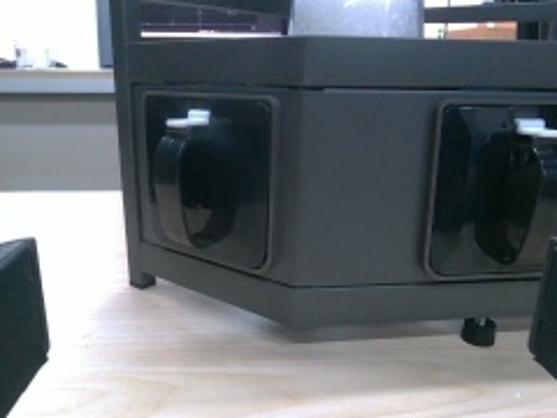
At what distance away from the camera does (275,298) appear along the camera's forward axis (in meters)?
0.241

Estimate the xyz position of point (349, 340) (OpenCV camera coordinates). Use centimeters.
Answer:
(3.6, 6.8, 26.2)

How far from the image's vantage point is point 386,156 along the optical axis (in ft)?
0.748

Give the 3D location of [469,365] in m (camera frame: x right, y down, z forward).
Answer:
(0.090, 0.074, 0.245)

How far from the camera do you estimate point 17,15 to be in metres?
3.684

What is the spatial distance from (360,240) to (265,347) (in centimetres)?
7.1

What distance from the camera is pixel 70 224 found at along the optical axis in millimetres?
421

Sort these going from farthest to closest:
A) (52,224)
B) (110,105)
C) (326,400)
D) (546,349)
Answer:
1. (110,105)
2. (52,224)
3. (326,400)
4. (546,349)

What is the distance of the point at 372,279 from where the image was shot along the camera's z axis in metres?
0.243

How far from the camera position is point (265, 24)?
184.0 cm

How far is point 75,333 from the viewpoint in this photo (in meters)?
0.249

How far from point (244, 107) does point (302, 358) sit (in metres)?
0.120

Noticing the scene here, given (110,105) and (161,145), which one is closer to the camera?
(161,145)

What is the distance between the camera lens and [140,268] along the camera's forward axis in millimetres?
299

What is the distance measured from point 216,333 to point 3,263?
191 millimetres

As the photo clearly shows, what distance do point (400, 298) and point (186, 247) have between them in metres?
0.112

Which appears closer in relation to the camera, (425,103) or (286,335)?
(425,103)

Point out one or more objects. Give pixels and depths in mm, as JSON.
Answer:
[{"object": "tray", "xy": [453, 63], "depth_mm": 225}]
